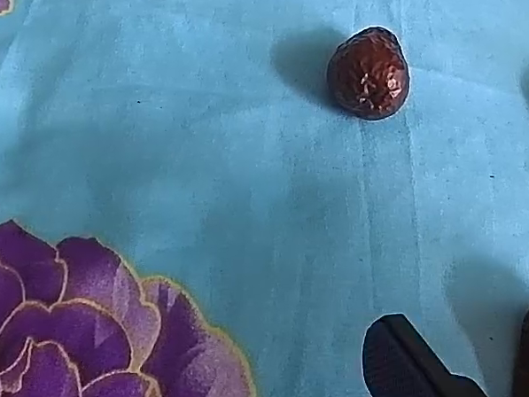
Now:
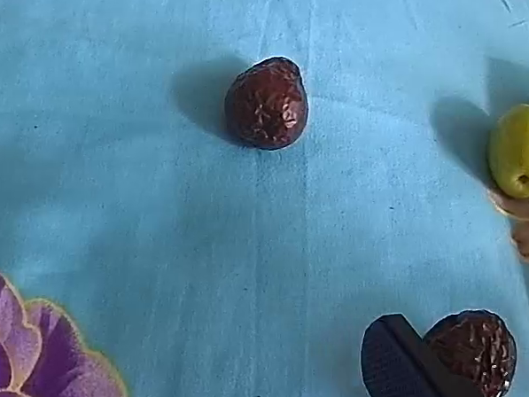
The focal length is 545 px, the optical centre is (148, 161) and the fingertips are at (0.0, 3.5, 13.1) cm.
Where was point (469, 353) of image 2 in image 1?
out of view
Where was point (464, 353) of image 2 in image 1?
out of view
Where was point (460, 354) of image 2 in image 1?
out of view
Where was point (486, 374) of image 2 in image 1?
out of view
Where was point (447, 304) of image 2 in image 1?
out of view
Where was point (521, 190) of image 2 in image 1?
out of view
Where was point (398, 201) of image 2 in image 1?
[498, 170]
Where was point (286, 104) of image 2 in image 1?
[391, 73]
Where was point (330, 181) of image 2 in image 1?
[433, 150]
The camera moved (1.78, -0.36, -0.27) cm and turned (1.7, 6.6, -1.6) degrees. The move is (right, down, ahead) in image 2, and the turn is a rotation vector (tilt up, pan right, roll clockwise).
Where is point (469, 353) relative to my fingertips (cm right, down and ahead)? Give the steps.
Same point in image 1: out of view, so can't triangulate
Depth ≈ 14.5 cm
Right of the camera ≈ 10.3 cm
Down from the camera ≈ 6.2 cm
Offset = (right, down, depth) - fingertips = (10.3, 6.2, 14.5) - (0.0, 3.5, 13.1) = (10.3, 2.7, 1.4) cm
Is that point where the fingertips would close? no
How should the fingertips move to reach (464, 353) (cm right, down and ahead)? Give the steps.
Same point in image 1: out of view, so can't triangulate
Depth ≈ 14.6 cm
Right of the camera ≈ 10.1 cm
Down from the camera ≈ 6.2 cm
Offset = (right, down, depth) - fingertips = (10.1, 6.2, 14.6) - (0.0, 3.5, 13.1) = (10.1, 2.7, 1.5) cm
Is that point where the fingertips would close? no
